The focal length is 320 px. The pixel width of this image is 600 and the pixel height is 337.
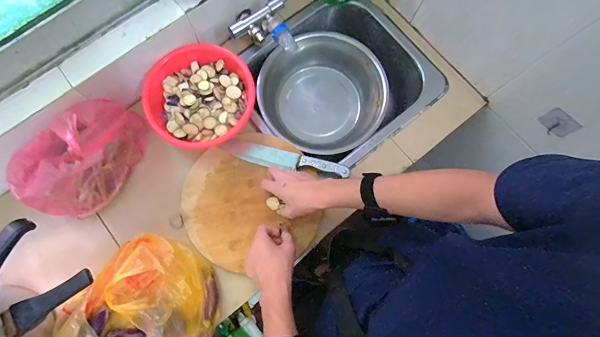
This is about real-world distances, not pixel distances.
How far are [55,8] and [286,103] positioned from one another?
529mm

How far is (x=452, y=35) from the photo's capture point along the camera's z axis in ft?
2.374

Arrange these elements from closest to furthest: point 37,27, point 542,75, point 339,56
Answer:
1. point 37,27
2. point 542,75
3. point 339,56

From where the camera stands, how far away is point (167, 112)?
0.672m

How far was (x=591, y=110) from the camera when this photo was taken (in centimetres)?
59.3

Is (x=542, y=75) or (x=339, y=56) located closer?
(x=542, y=75)

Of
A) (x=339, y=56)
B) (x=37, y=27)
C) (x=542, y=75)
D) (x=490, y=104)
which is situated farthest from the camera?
(x=339, y=56)

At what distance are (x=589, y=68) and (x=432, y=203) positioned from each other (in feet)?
1.212

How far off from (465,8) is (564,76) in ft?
0.720

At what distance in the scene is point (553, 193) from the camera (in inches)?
23.61

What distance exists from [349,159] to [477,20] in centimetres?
37.3

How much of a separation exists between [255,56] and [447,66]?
0.447 m

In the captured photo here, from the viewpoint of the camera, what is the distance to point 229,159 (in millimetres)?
695

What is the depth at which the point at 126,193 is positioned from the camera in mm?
705

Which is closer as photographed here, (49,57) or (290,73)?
(49,57)

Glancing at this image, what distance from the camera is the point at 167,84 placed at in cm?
68.3

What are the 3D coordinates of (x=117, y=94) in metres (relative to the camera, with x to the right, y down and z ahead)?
(-0.379, -0.152, 0.641)

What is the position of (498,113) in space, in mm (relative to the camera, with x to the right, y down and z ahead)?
(442, -123, 749)

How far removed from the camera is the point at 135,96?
668 millimetres

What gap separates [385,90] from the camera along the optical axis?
797 millimetres

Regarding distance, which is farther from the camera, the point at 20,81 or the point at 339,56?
the point at 339,56

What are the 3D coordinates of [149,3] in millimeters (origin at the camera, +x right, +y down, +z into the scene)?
(-293, -320, 608)

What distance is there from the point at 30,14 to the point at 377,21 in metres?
0.702
